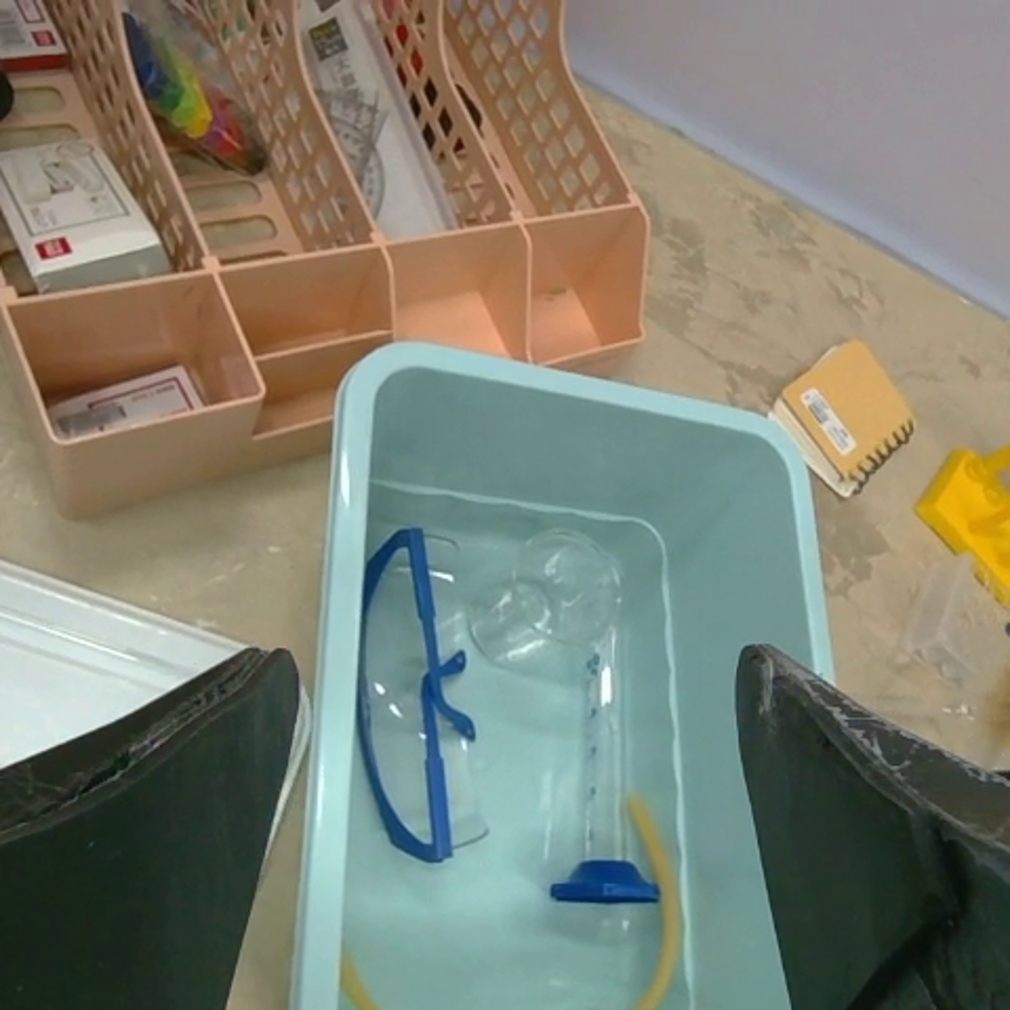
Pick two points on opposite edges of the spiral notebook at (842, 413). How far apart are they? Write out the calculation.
True size ≈ 8.4 cm
Edge pixels: (809, 368), (881, 464)
Size in the image = sqrt((881 - 809)^2 + (464 - 368)^2) = 120 px
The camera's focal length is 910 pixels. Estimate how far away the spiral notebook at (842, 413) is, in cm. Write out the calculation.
Depth = focal length * true size / size in the image = 910 * 8.4 / 120 = 63.7 cm
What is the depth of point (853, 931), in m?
0.09
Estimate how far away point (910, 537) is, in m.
0.64
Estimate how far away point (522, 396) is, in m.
0.37
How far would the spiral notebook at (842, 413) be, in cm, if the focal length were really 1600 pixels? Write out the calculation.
Depth = focal length * true size / size in the image = 1600 * 8.4 / 120 = 112.0 cm
